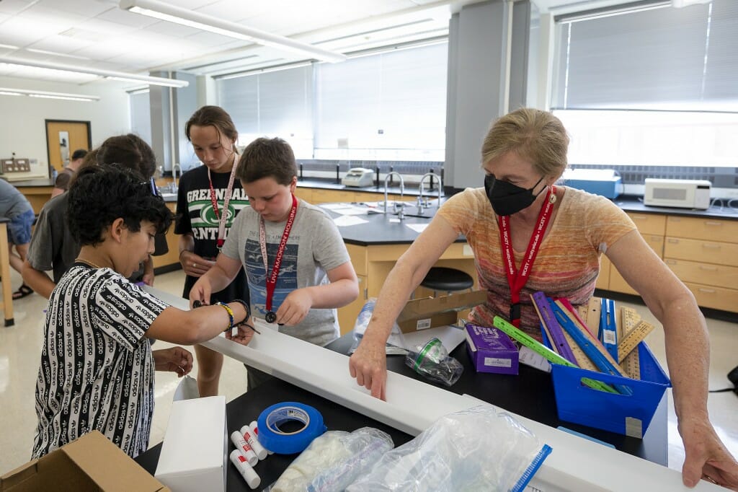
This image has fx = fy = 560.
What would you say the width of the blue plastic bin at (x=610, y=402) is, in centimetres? approx. 18.7 cm
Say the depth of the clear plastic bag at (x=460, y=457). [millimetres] approx. 690 mm
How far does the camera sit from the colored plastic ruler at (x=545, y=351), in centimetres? approx. 95.4 cm
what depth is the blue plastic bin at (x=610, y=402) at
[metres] approx. 0.884 m
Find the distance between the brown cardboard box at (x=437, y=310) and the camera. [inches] approx. 47.0 in
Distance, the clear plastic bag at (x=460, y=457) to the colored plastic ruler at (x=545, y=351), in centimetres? approx. 33.5 cm
